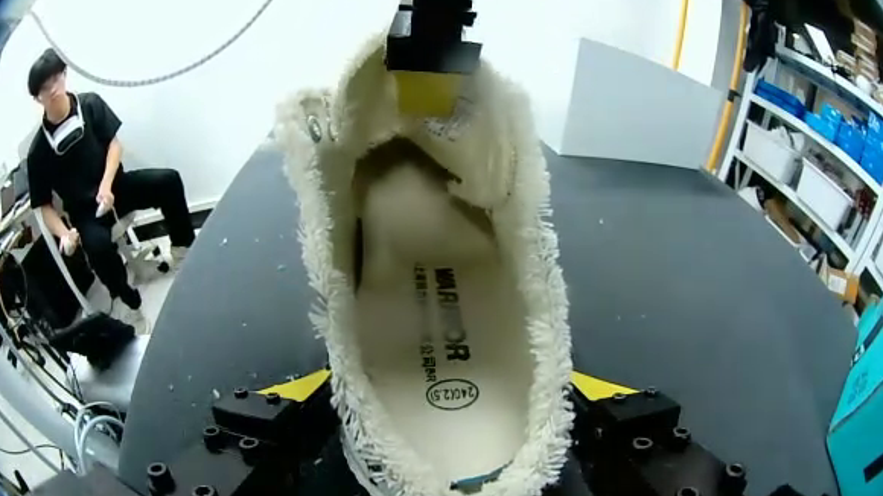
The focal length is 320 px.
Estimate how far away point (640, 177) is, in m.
0.321
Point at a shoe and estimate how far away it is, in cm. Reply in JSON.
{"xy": [428, 242], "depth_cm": 14.0}
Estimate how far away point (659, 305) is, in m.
0.166
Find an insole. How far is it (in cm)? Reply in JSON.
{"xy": [439, 303], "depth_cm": 12.8}
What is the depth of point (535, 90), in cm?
36.4
